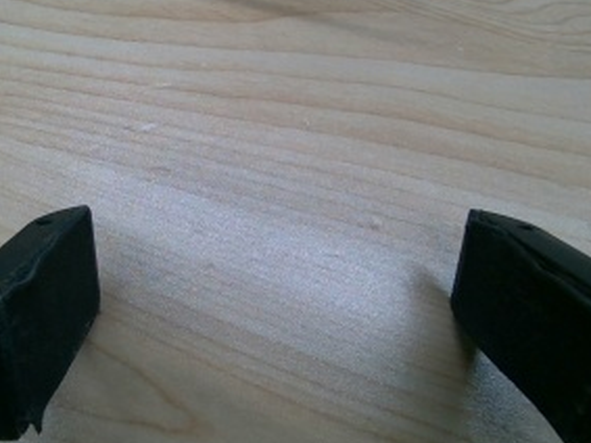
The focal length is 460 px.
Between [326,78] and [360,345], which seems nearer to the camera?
[360,345]

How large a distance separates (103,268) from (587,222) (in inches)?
4.65

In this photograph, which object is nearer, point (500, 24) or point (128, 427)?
point (128, 427)

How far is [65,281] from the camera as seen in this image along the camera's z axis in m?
0.075

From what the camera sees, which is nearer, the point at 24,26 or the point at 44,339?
the point at 44,339

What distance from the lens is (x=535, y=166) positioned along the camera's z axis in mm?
127

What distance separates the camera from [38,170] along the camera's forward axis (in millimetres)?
111

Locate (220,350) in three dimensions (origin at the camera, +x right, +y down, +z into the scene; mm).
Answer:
(-16, 28, 96)

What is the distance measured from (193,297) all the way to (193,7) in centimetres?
9.6

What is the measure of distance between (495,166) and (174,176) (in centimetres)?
8.4

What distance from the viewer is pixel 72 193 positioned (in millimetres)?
109

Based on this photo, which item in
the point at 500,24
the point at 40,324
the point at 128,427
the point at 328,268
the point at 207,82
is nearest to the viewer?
the point at 40,324

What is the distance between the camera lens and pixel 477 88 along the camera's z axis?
138mm

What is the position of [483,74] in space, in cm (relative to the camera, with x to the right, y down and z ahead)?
(5.4, -4.3, 14.1)

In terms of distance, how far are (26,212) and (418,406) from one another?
0.100 metres

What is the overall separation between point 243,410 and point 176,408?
0.014m

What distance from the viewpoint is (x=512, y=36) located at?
149 millimetres

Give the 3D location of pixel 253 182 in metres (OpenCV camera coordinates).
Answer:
(-0.011, -0.010, 0.116)

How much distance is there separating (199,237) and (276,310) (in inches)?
1.00

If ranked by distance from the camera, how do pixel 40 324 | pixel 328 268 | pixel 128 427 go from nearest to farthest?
pixel 40 324 < pixel 128 427 < pixel 328 268

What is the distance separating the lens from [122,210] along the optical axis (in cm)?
10.8

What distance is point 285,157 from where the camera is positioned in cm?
12.0

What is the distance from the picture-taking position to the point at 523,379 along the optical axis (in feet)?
0.239
